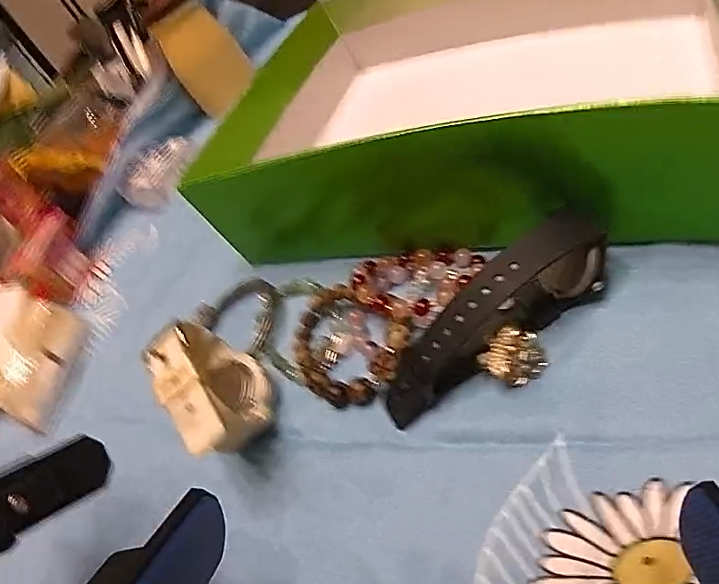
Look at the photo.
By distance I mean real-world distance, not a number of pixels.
[request] I'd like to know the distance between the spot at (301, 573) and the spot at (358, 573).
[reply] 27 mm
[request] Estimate the camera's range to the spot at (537, 577).
[reply] 154 mm
[request] Can you tell how far the spot at (301, 573) is from the camera?
[reply] 199 mm
